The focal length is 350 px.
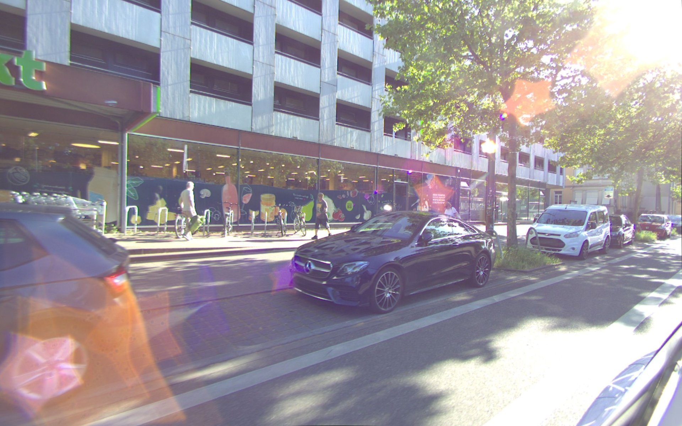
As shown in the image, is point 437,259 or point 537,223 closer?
point 437,259

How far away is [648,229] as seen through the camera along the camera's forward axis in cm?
2009

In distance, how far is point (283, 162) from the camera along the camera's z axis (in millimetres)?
19227

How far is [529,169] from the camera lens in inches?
1449

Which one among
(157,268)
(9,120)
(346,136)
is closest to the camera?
(157,268)

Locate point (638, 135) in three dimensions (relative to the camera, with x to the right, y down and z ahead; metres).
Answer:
(16.89, -3.93, 19.69)

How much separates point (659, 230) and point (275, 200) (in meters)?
23.3

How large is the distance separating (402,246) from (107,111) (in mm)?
8243

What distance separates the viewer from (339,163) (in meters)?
18.8

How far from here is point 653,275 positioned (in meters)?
8.37

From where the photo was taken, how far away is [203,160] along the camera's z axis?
1874cm

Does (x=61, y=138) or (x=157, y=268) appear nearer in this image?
(x=157, y=268)

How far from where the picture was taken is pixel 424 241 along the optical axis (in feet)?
19.1

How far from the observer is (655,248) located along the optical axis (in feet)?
48.3

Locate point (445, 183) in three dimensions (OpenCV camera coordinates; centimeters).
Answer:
(721, -164, 2325)

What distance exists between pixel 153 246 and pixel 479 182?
2460 cm

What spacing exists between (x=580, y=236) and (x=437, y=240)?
8.29m

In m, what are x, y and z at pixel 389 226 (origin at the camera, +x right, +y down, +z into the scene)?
(1.13, 0.37, 7.58)

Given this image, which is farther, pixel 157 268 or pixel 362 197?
pixel 362 197

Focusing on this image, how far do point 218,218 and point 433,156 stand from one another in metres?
17.5

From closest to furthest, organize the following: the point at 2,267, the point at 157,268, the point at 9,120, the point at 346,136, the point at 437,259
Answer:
the point at 2,267 < the point at 437,259 < the point at 157,268 < the point at 9,120 < the point at 346,136

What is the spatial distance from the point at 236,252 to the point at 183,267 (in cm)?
221

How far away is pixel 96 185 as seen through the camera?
10995mm
